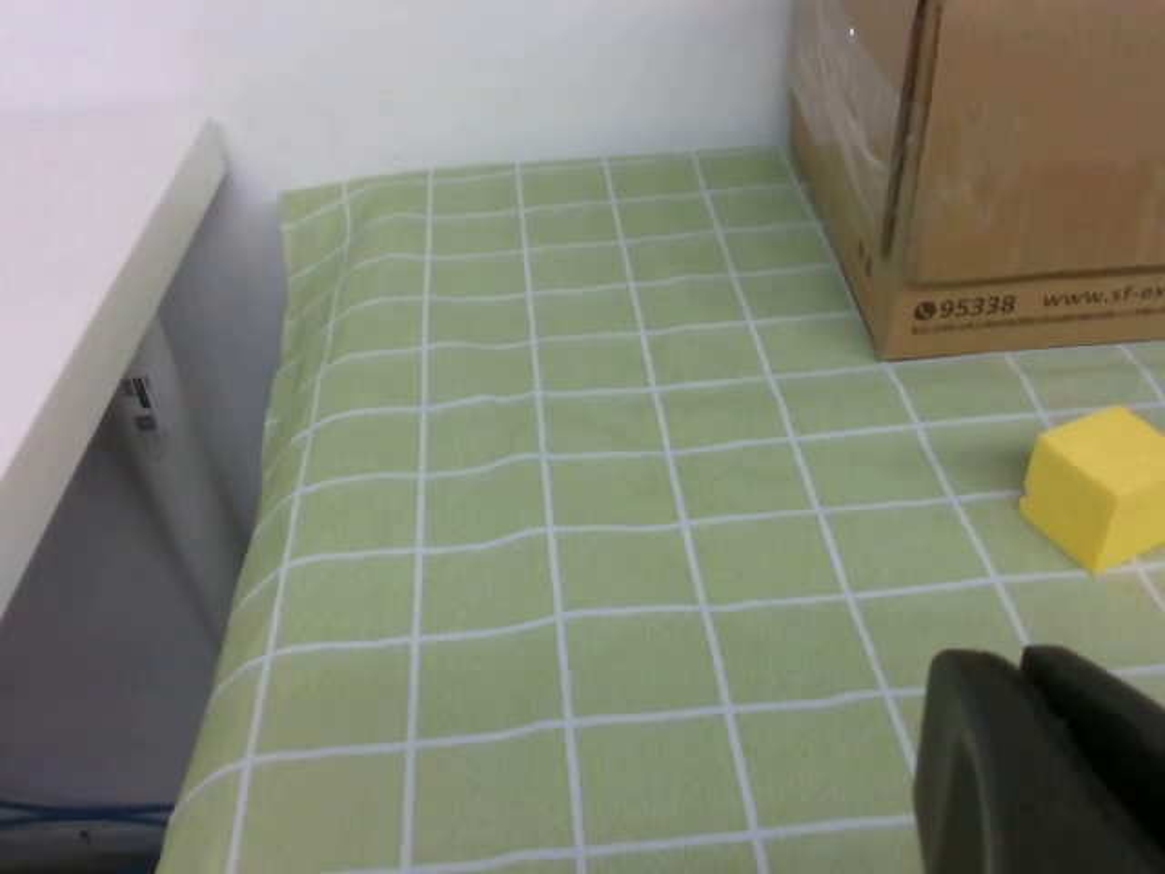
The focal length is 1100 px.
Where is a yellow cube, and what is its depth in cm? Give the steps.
Pixel: (1102, 485)
Edge pixels: (1091, 416), (1091, 572)
Apparent span = 572 − 416 = 156 px
Real span ≈ 5.3 cm
Distance = focal length × real span ÷ apparent span = 1100 × 5.3 ÷ 156 = 37.4 cm
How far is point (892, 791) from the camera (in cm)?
31.7
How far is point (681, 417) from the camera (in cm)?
45.0
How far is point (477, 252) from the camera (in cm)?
55.8
